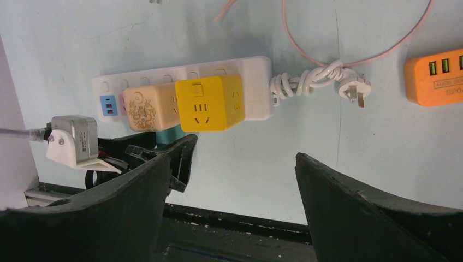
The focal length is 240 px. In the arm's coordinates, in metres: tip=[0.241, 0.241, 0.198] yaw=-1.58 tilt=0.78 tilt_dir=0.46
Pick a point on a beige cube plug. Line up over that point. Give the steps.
Beige cube plug: pixel (150, 100)
Where the gripper would land: (290, 118)
Error right in the picture ≈ -0.147 m
Error up in the picture ≈ 0.027 m
Picture right, in the arm's axes = (cos(yaw), sin(yaw)) = (cos(-1.58), sin(-1.58)) = (-0.009, -1.000)
Picture up, in the arm's axes = (-sin(yaw), cos(yaw)) = (1.000, -0.009)
Move = error right · picture right + error up · picture up = -0.147 · (-0.009, -1.000) + 0.027 · (1.000, -0.009) = (0.028, 0.147) m
Goal = tip + move = (0.241, 0.241) + (0.028, 0.147) = (0.269, 0.388) m
Distance to move = √(0.028² + 0.147²) = 0.150 m
Lined up before moving (within 0.02 m)? 0.150 ≥ 0.02, so no
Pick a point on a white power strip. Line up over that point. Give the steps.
White power strip: pixel (253, 67)
Where the gripper would land: (290, 118)
Error right in the picture ≈ -0.041 m
Error up in the picture ≈ 0.065 m
Picture right, in the arm's axes = (cos(yaw), sin(yaw)) = (cos(-1.58), sin(-1.58)) = (-0.009, -1.000)
Picture up, in the arm's axes = (-sin(yaw), cos(yaw)) = (1.000, -0.009)
Move = error right · picture right + error up · picture up = -0.041 · (-0.009, -1.000) + 0.065 · (1.000, -0.009) = (0.065, 0.040) m
Goal = tip + move = (0.241, 0.241) + (0.065, 0.040) = (0.306, 0.281) m
Distance to move = √(0.065² + 0.040²) = 0.076 m
Lined up before moving (within 0.02 m)? 0.076 ≥ 0.02, so no
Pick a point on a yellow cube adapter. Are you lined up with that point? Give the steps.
Yellow cube adapter: pixel (209, 95)
Where the gripper would land: (290, 118)
Error right in the picture ≈ -0.067 m
Error up in the picture ≈ 0.033 m
Picture right, in the arm's axes = (cos(yaw), sin(yaw)) = (cos(-1.58), sin(-1.58)) = (-0.009, -1.000)
Picture up, in the arm's axes = (-sin(yaw), cos(yaw)) = (1.000, -0.009)
Move = error right · picture right + error up · picture up = -0.067 · (-0.009, -1.000) + 0.033 · (1.000, -0.009) = (0.034, 0.067) m
Goal = tip + move = (0.241, 0.241) + (0.034, 0.067) = (0.275, 0.308) m
Distance to move = √(0.034² + 0.067²) = 0.075 m
Lined up (within 0.02 m)? 0.075 ≥ 0.02, so no
